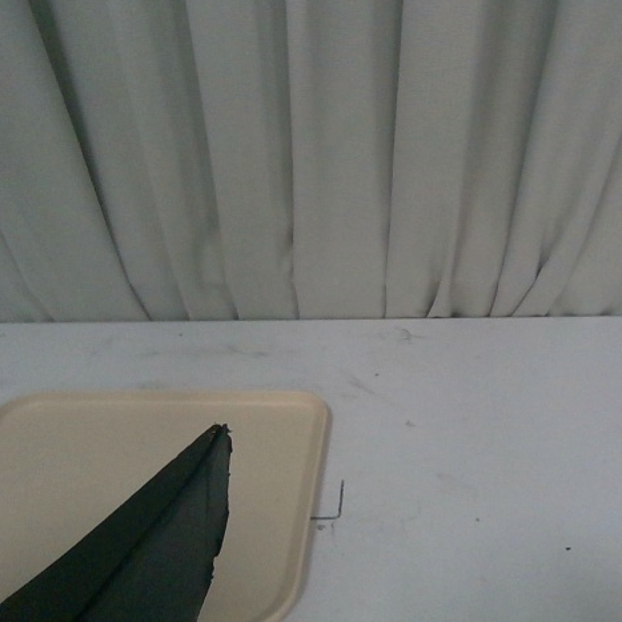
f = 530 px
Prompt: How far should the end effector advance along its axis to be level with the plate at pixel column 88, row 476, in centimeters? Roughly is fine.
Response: Projected onto the approach axis, the distance from the fingertips to the plate at pixel column 88, row 476 comes to 23 centimeters.

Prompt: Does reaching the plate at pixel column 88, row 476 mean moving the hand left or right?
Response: To reach the plate at pixel column 88, row 476, the hand has to go left.

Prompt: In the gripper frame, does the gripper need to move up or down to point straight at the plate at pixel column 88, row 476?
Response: In the gripper's frame, pointing straight at the plate at pixel column 88, row 476 requires the gripper to move down.

